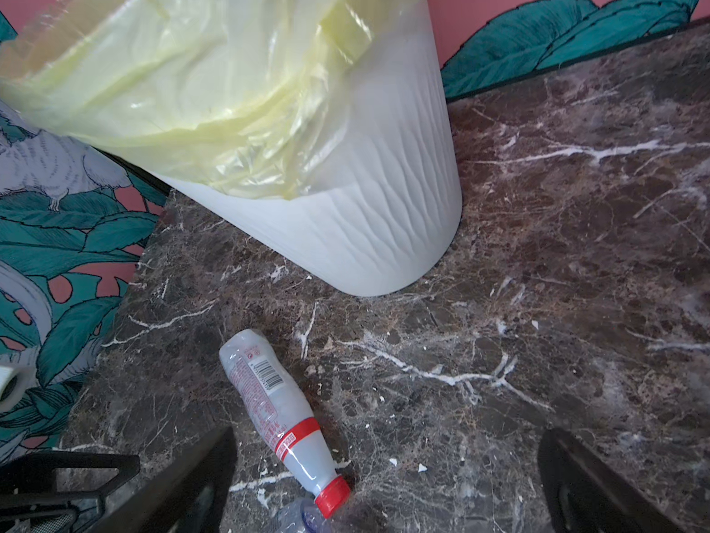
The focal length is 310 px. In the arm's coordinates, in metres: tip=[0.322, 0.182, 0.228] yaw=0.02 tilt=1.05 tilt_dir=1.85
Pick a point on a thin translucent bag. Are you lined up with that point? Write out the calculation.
Thin translucent bag: pixel (193, 80)
Spot straight below the gripper: (487, 456)
Offset right in the picture: about -0.064 m
Offset up in the picture: about 0.127 m
Picture right, in the arm's axes = (cos(yaw), sin(yaw)) = (cos(0.02), sin(0.02)) = (1.000, 0.020)
Picture up, in the arm's axes = (-sin(yaw), cos(yaw)) = (-0.020, 1.000)
Move = offset right * picture right + offset up * picture up = -0.064 * (1.000, 0.020) + 0.127 * (-0.020, 1.000) = (-0.067, 0.126) m
Goal = tip + move = (0.322, 0.182) + (-0.067, 0.126) = (0.255, 0.308) m
Distance to move = sqrt((-0.067)^2 + 0.126^2) = 0.143 m
Lined up (within 0.02 m)? 0.143 >= 0.02, so no
